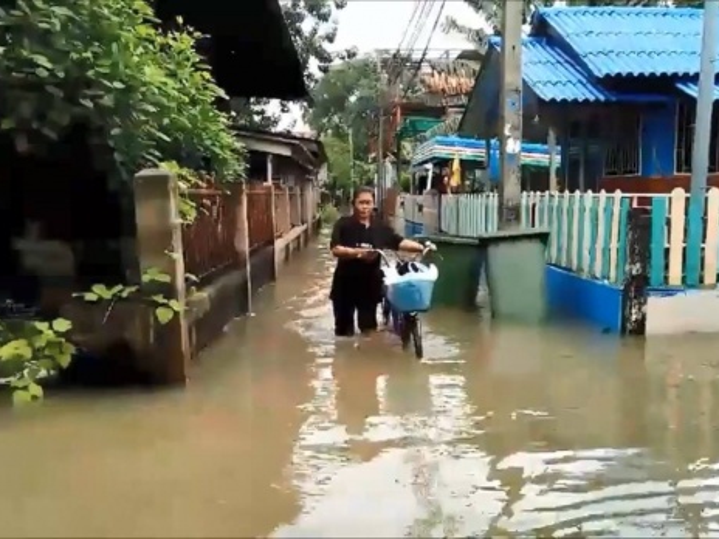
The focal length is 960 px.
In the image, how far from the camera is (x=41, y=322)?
629 cm

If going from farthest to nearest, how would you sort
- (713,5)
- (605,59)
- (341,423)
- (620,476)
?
(605,59) → (341,423) → (620,476) → (713,5)

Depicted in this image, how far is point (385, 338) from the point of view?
28.6 feet

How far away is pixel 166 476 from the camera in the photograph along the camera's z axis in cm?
458

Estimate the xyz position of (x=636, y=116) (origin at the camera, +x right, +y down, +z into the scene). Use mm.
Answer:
(2823, -1559, 9819)

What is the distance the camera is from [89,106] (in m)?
6.16

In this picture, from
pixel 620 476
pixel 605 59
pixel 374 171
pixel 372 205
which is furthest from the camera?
pixel 374 171

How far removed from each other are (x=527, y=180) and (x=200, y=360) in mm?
15435

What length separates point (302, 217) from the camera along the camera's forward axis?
31.6 metres

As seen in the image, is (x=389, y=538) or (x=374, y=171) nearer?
(x=389, y=538)

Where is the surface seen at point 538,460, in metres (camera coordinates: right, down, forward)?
(0.92, 0.98, 4.91)

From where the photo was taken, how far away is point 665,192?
29.7 ft

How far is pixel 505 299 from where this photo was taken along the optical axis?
374 inches

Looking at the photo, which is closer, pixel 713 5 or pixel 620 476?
pixel 713 5

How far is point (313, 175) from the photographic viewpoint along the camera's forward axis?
41.2m

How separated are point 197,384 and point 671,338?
4.08m

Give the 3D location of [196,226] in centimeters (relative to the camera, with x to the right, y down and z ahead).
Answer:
(-141, -37, 823)

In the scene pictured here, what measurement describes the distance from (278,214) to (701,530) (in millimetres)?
16404

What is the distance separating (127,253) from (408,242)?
2344 millimetres

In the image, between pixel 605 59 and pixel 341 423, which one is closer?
pixel 341 423

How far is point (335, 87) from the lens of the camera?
4515cm

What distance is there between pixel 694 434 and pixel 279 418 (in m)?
2.40

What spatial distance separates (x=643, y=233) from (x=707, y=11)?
16.5 feet
